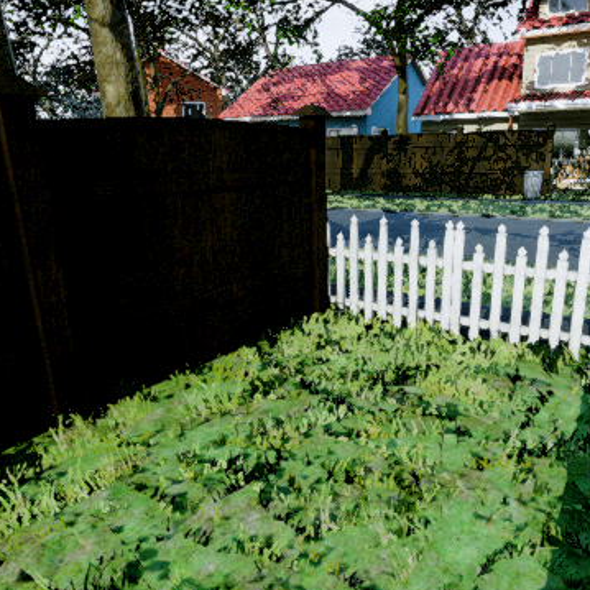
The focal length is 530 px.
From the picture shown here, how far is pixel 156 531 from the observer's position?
265cm

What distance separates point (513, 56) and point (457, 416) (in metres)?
26.2

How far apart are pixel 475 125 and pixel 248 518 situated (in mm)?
25385

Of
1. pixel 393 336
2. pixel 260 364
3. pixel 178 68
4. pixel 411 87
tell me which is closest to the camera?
pixel 260 364

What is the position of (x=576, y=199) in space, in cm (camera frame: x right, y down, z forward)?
(1014, -341, 1837)

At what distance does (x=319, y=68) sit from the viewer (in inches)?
1316

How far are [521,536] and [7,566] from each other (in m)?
2.44

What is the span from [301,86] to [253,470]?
3199cm

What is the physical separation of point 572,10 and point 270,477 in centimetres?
2422

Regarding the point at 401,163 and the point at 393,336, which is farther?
the point at 401,163

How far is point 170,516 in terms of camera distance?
2756 millimetres

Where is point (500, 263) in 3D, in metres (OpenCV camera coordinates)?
(1.98, -0.29, 4.93)

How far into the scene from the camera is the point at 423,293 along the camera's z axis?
7.11 metres

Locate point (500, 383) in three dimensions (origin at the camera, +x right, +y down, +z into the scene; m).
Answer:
(1.71, 0.74, 4.24)

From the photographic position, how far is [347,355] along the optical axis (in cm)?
496

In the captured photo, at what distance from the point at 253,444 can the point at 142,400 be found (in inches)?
44.5

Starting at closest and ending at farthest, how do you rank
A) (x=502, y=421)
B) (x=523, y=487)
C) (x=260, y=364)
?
(x=523, y=487) → (x=502, y=421) → (x=260, y=364)

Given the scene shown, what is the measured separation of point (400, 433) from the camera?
11.2 feet

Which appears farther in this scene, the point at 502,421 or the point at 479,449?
the point at 502,421

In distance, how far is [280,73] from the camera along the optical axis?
116 ft

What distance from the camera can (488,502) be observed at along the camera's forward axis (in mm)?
2733

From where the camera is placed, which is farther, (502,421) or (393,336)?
(393,336)

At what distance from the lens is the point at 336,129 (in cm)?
2898
